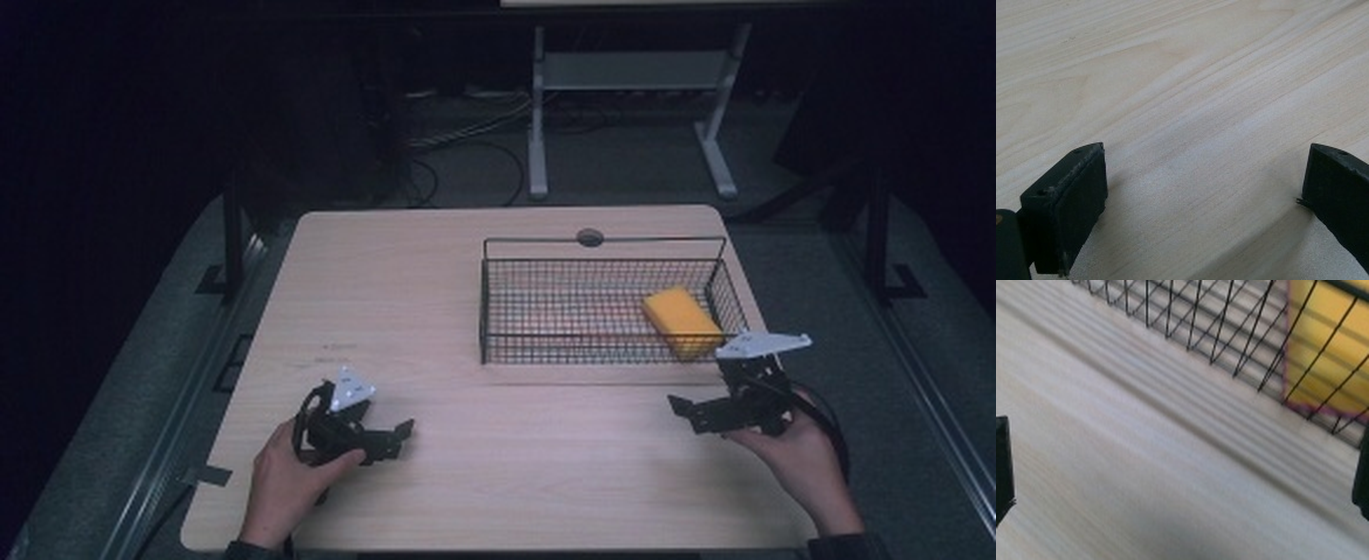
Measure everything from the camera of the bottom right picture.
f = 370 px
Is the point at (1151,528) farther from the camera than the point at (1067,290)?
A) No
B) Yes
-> A
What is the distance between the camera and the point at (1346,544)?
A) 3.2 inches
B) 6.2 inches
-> B
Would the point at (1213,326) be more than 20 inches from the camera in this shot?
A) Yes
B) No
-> B
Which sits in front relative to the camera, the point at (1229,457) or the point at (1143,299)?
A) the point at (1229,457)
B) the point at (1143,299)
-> A
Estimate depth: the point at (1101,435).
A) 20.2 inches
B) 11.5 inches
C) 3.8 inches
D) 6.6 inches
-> D
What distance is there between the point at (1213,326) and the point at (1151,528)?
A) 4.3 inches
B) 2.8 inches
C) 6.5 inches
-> A
